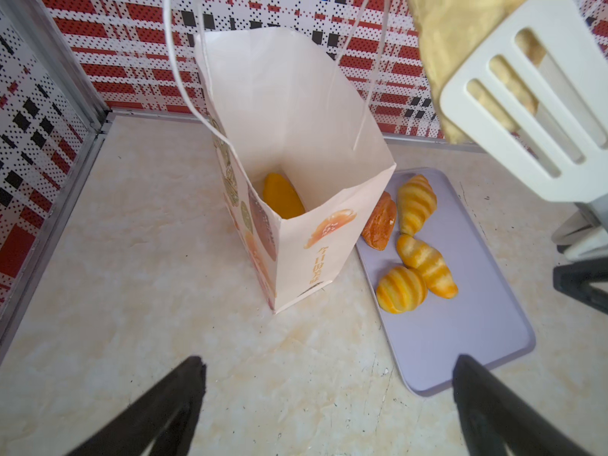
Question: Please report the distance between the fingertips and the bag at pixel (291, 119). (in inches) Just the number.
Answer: 13.3

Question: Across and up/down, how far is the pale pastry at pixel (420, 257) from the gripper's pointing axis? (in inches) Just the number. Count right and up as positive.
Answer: (6.5, -6.4)

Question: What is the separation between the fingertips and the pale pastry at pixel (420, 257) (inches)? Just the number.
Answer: 15.5

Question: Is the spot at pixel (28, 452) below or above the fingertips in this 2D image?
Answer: below

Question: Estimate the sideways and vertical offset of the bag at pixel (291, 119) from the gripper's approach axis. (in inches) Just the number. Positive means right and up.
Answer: (-1.9, 1.9)

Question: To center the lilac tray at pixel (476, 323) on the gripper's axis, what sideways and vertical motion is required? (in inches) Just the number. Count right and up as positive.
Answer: (10.2, -10.1)

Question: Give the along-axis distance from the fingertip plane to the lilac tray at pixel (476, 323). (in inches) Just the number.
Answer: 10.3

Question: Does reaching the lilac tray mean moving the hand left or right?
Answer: right

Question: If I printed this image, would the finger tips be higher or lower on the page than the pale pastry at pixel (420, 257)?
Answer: lower

